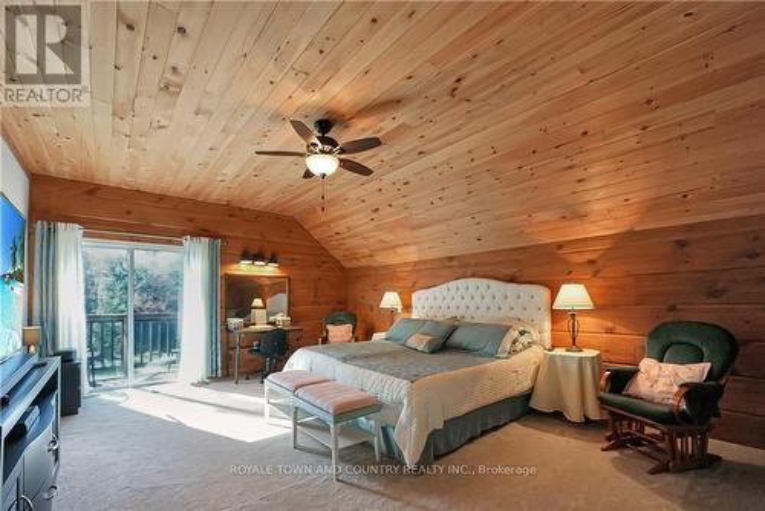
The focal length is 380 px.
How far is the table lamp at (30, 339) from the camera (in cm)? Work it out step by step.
Edges: (31, 325), (31, 353)
True size ≈ 27.3 cm
Apparent size = 353 - 325 = 28 px
Distance = focal length · true size / apparent size = 380 · 27.3 / 28 = 370.5 cm
